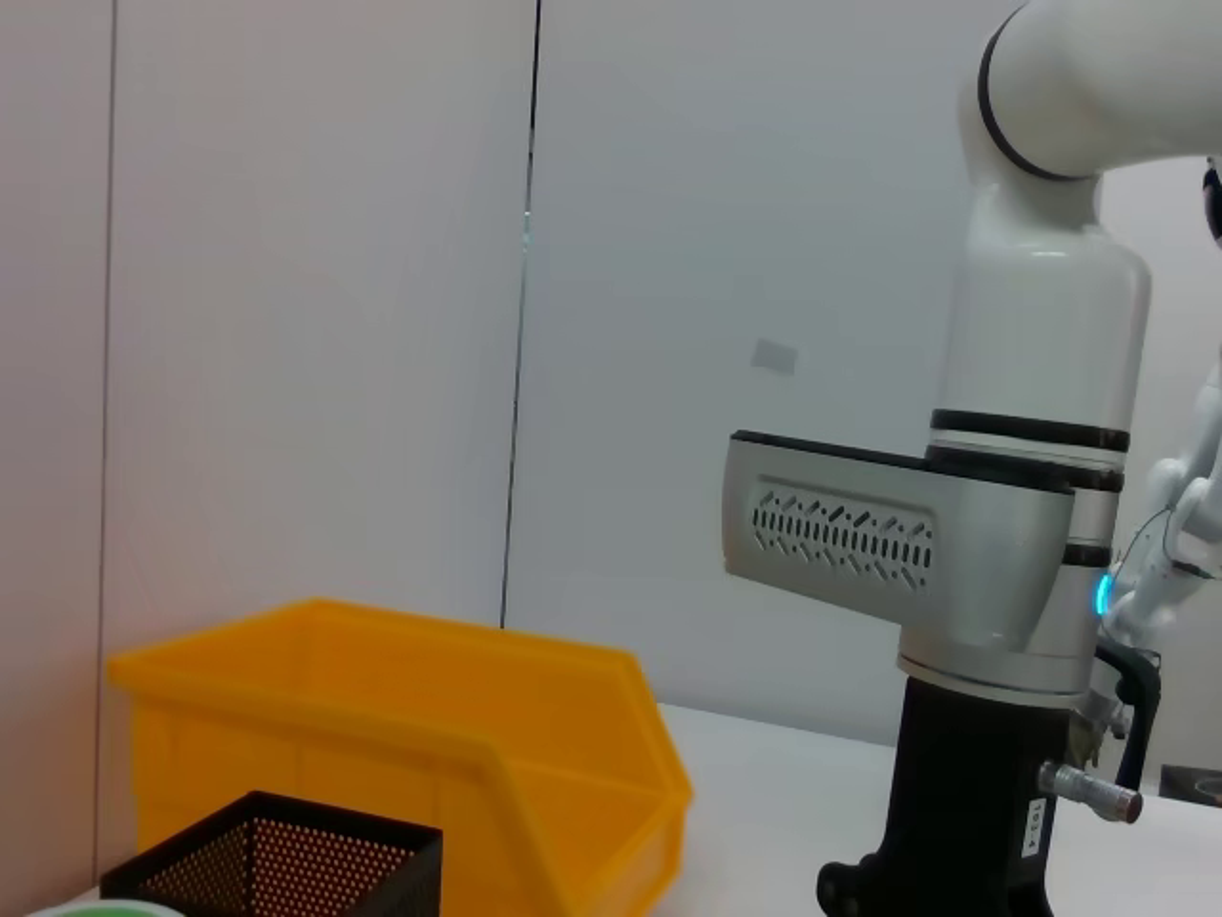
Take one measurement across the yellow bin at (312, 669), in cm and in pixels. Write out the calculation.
Real span ≈ 23.8 cm
Edges: (134, 714), (685, 809)
Span in the image = √((685 - 134)² + (809 - 714)²) = 559 px
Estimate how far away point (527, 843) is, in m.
0.413
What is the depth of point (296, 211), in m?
0.632
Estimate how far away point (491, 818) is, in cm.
42.0
